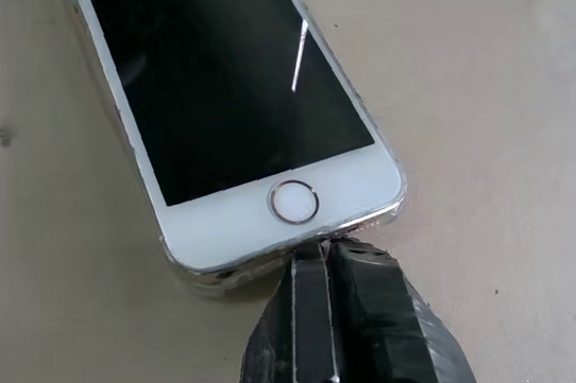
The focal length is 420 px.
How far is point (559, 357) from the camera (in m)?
0.11
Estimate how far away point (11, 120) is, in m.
0.10
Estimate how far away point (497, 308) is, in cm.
11.1
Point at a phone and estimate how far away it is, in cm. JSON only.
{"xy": [261, 153], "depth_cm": 9.8}
